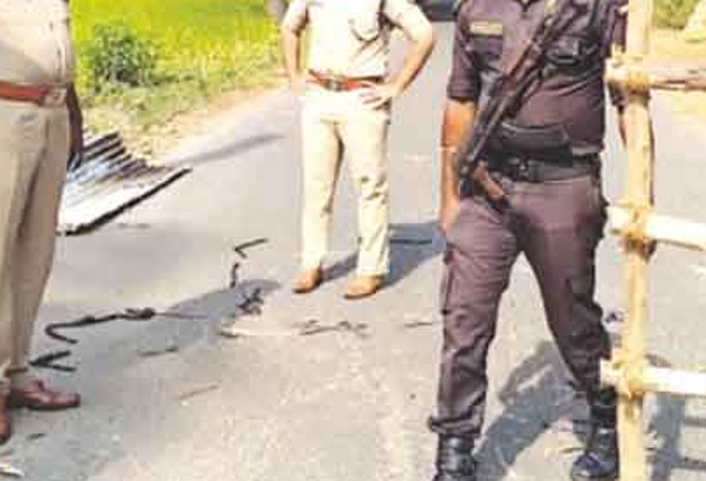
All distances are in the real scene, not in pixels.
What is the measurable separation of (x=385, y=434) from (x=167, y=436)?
78 centimetres

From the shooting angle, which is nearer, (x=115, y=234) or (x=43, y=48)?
(x=43, y=48)

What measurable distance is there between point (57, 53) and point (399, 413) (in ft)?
6.00

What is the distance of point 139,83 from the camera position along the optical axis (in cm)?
1509

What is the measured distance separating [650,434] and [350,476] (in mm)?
1167

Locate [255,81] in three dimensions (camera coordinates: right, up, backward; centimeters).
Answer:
(-135, 222, -1656)

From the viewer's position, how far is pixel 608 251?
727 centimetres

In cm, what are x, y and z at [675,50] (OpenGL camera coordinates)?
(633, 374, -2256)

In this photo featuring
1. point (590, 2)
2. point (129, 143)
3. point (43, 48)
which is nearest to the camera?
point (590, 2)

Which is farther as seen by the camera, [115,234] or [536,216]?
[115,234]

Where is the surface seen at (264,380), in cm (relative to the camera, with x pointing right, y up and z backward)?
(-36, -57, -495)

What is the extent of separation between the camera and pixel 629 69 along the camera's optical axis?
317 centimetres

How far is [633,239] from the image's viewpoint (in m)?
3.22

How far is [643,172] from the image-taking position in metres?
3.24

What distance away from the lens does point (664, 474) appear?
4009 mm

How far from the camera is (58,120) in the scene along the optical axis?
4.38 m

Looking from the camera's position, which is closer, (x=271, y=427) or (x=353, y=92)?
(x=271, y=427)

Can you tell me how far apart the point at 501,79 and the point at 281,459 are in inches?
60.6

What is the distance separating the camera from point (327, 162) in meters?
6.19

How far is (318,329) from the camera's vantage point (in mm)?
5631

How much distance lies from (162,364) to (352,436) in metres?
1.16

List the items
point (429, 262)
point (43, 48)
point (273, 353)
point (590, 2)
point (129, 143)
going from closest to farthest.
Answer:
point (590, 2)
point (43, 48)
point (273, 353)
point (429, 262)
point (129, 143)

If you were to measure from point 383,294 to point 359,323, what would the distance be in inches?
22.0
